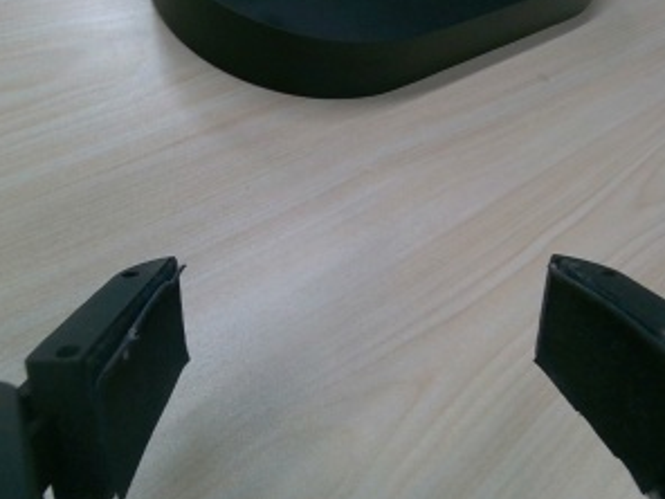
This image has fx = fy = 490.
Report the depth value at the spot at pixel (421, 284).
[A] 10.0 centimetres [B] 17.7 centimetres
[B]
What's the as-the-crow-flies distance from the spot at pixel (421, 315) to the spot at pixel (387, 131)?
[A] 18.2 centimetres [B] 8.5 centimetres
[B]
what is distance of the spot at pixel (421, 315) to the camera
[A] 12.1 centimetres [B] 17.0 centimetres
[B]
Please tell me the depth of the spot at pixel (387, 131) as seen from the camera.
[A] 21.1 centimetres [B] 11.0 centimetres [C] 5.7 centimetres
[A]
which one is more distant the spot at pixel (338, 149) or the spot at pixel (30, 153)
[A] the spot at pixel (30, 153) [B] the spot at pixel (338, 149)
[B]
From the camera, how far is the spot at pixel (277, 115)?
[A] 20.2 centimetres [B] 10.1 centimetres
[A]
